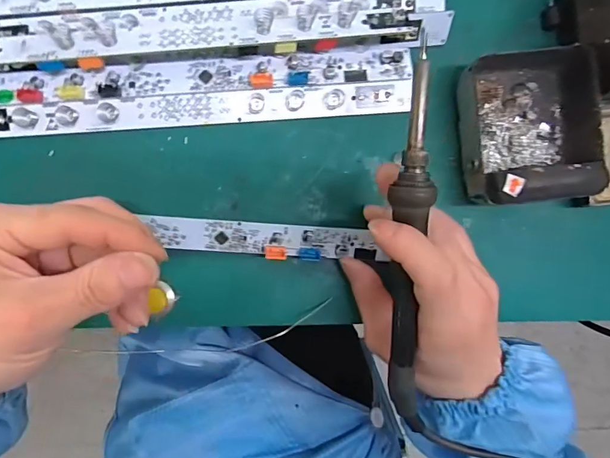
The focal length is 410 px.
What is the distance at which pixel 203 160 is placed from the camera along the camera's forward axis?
26.7cm

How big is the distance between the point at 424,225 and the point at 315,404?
0.820ft

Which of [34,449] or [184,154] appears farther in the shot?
[34,449]

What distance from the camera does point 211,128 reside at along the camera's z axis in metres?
0.263

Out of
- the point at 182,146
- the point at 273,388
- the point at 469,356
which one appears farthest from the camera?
the point at 273,388

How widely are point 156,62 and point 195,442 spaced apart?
1.058 ft

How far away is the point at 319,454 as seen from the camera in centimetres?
39.5

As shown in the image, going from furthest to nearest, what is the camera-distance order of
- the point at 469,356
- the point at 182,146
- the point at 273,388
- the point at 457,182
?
the point at 273,388, the point at 457,182, the point at 182,146, the point at 469,356

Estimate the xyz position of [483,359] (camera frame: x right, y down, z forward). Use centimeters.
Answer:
(10.2, 7.5, 24.9)

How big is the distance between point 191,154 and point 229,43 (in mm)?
73

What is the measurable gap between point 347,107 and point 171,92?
0.114 meters

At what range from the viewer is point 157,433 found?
1.217 ft

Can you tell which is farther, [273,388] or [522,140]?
[273,388]

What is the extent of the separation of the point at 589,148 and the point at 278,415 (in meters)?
0.317

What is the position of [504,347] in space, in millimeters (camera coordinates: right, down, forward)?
(126, 76, 277)

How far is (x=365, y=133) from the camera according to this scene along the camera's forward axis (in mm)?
279

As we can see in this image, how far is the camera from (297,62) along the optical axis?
260 millimetres

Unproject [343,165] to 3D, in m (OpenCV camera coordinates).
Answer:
(0.025, -0.043, 0.280)

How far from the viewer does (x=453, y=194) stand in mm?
294

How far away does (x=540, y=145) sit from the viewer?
11.62 inches

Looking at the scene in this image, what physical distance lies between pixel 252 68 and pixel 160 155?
0.271ft

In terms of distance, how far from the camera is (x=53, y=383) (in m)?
1.020

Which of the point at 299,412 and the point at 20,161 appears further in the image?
the point at 299,412
